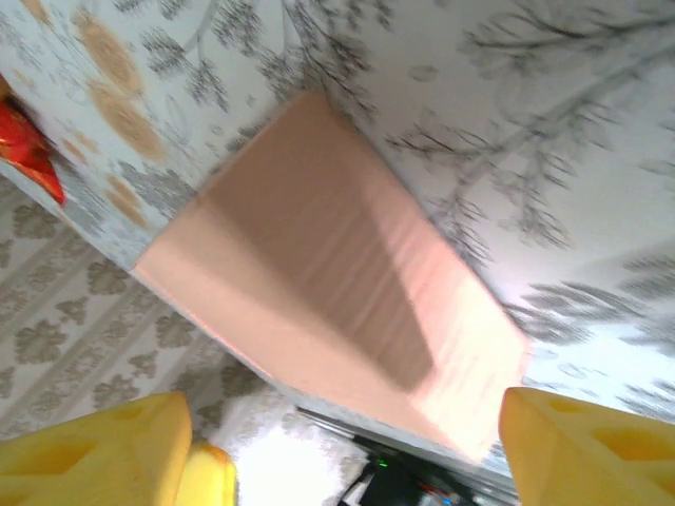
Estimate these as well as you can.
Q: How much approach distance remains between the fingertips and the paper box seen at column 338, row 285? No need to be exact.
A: 14 mm.
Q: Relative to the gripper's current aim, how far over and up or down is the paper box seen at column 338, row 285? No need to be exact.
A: Left 2 mm, then up 24 mm.
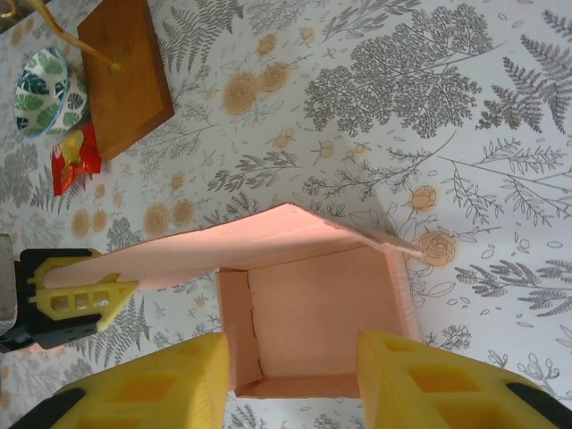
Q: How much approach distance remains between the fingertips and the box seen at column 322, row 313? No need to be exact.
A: 163 mm.
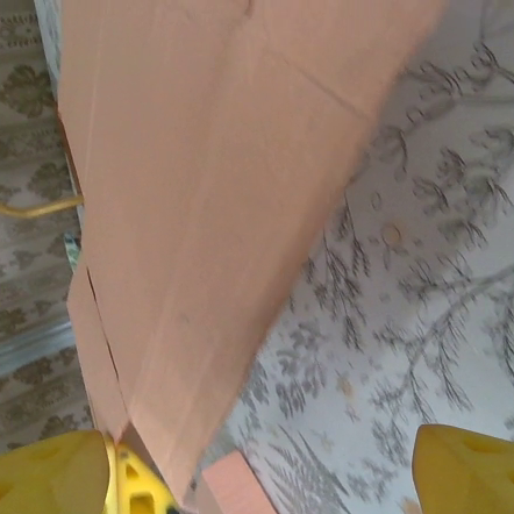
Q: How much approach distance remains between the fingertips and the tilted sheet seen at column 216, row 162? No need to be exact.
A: 35 mm.
